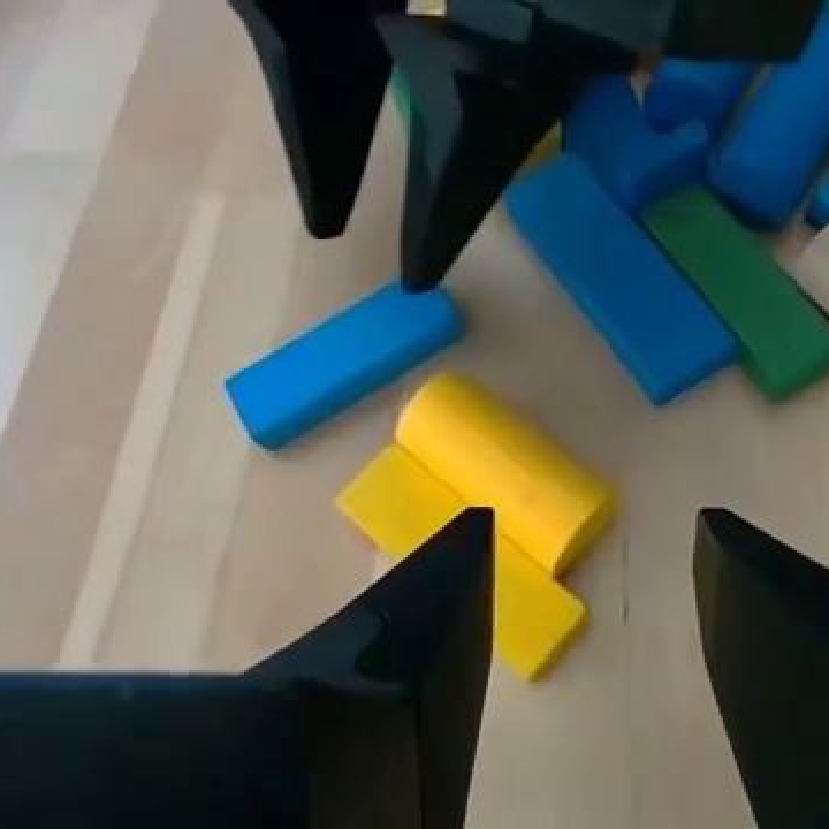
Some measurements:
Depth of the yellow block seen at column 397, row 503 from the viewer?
About 21.0 cm.
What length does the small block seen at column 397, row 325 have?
It's about 7.5 cm long.
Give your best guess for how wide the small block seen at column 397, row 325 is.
It's about 2.7 cm across.
